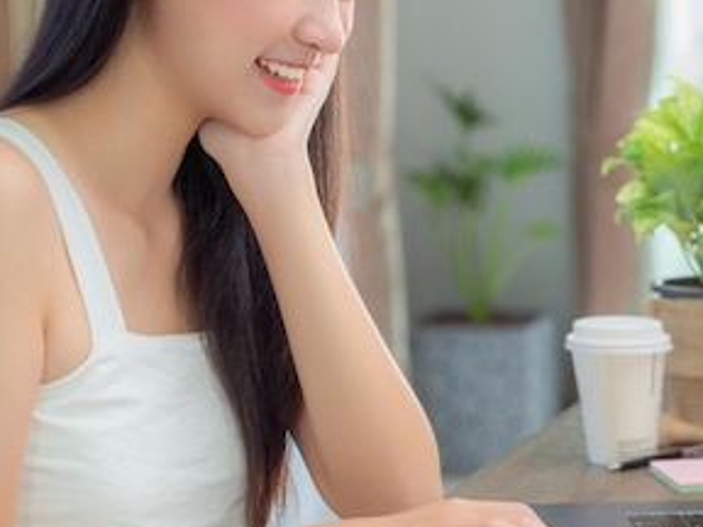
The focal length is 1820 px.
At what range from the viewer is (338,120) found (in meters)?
1.75

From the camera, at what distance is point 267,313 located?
5.55 feet

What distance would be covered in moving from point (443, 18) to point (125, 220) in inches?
163

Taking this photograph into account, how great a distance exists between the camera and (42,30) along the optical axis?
1603mm

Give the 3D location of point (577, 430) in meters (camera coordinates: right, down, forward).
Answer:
(0.25, 0.18, 1.98)

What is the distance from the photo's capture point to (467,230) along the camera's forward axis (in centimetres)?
545

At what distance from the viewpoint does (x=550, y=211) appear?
5.57 meters

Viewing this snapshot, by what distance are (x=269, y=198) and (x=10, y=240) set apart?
274mm

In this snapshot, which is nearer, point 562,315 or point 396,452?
point 396,452

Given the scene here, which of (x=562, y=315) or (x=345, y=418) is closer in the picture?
(x=345, y=418)

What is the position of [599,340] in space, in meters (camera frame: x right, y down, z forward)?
(0.24, 0.08, 1.79)

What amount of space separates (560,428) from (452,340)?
331 cm

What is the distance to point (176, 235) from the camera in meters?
1.67

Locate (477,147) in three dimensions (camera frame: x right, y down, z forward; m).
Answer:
(0.39, -0.36, 5.65)

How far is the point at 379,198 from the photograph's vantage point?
5.14m

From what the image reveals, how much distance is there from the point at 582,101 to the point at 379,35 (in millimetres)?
749

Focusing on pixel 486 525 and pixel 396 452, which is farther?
pixel 396 452

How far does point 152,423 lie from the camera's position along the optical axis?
1.54 m

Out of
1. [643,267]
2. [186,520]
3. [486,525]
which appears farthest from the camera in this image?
[643,267]

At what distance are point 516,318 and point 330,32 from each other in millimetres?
4067

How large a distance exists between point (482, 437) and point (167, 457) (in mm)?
3768

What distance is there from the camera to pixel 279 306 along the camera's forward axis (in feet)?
5.40

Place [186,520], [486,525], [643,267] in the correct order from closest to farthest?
[486,525] → [186,520] → [643,267]
